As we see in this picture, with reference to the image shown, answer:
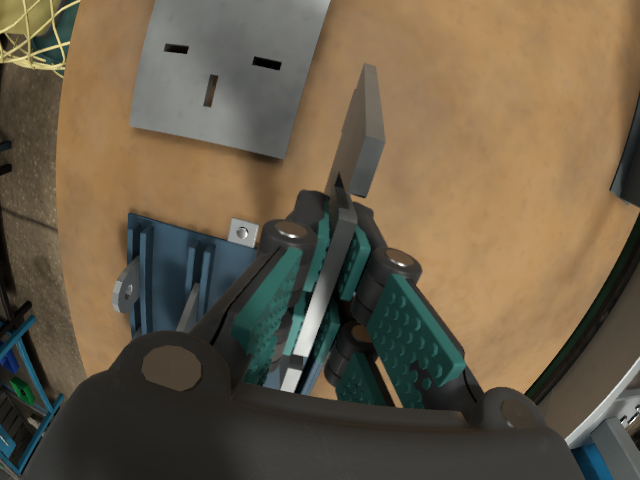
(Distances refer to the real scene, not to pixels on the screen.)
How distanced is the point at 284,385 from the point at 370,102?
12.0 cm

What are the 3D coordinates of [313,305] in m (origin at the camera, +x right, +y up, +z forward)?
(-0.002, -0.023, 0.110)

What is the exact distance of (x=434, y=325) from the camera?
0.065 meters

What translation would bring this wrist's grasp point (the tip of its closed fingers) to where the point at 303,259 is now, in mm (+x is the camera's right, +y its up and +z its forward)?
(-5, 6, -45)

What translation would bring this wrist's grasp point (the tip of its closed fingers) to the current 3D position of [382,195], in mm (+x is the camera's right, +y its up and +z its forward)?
(50, 46, 121)

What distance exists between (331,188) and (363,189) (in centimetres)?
4.4

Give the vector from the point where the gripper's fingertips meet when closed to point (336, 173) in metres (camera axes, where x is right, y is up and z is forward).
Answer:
(0.007, 0.039, 0.003)

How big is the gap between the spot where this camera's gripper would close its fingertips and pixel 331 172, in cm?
5.0

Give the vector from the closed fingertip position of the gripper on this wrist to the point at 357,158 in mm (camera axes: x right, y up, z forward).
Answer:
(11, 35, -38)

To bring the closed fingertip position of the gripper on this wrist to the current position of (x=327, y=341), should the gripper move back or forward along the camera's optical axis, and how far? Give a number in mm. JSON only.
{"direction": "back", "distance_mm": 20}

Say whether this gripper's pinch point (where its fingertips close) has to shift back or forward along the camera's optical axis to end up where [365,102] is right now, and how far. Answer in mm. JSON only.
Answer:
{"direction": "back", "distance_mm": 26}

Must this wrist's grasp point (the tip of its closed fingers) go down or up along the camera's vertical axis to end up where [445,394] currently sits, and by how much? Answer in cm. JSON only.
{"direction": "down", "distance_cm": 2.0}

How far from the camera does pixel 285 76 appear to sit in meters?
0.202

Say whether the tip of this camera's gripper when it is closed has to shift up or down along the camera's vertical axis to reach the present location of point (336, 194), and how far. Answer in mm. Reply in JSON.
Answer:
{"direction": "up", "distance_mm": 28}

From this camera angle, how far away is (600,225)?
0.260m

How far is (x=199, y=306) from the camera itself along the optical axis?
0.878ft

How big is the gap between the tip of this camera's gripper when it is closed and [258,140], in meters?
0.132

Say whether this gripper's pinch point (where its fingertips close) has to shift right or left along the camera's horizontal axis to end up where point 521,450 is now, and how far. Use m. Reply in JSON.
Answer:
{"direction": "right", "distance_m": 0.029}

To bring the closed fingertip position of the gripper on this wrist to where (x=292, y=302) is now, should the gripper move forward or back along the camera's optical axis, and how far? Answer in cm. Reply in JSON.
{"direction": "back", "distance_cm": 3.9}

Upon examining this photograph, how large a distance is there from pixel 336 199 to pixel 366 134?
3.1cm
